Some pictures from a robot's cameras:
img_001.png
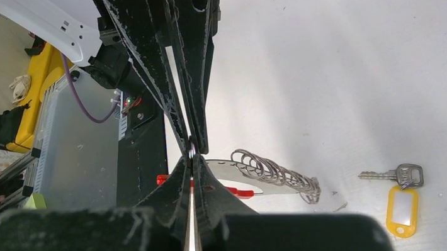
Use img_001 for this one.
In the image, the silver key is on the right.
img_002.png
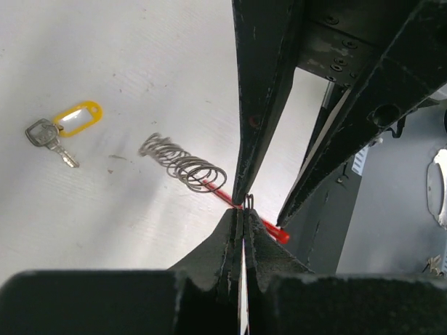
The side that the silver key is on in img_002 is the left.
